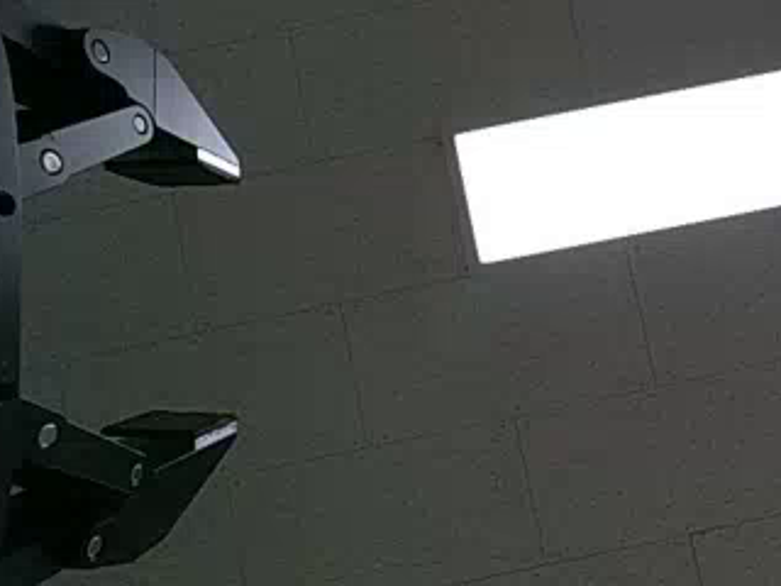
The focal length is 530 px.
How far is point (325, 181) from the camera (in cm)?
108.6
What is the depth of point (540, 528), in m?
1.04
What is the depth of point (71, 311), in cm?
106.8
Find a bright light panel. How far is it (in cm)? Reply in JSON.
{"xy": [735, 147], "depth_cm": 109.2}
